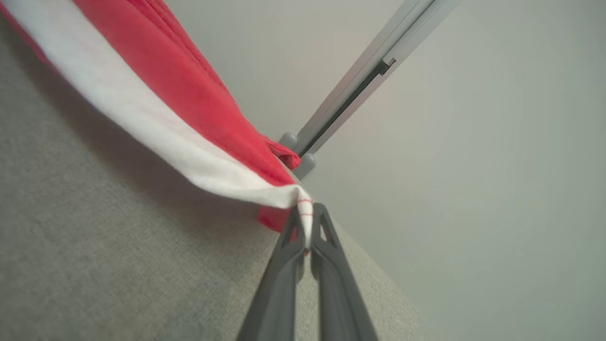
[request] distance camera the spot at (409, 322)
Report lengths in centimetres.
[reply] 24.6 centimetres.
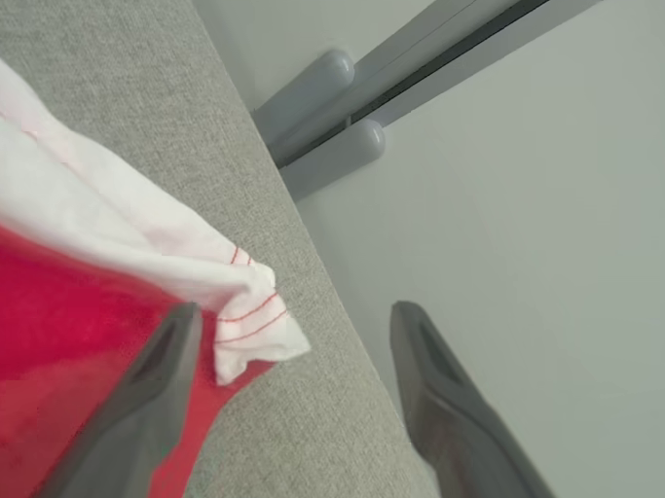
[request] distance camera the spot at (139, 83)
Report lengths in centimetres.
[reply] 15.7 centimetres.
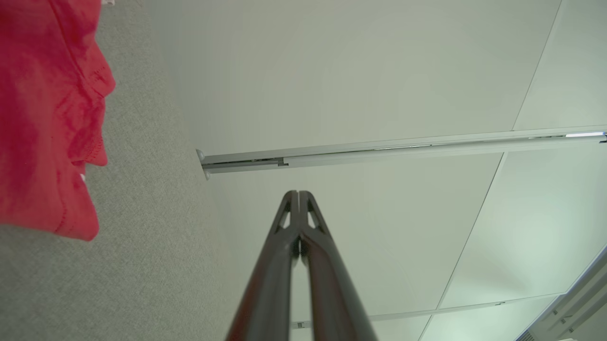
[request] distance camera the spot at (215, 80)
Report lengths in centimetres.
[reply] 61.0 centimetres.
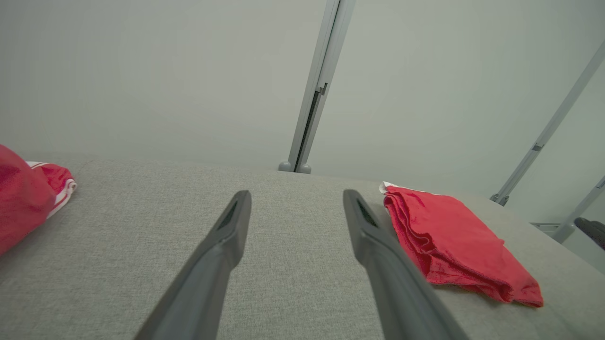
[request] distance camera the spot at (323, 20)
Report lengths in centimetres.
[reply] 57.3 centimetres.
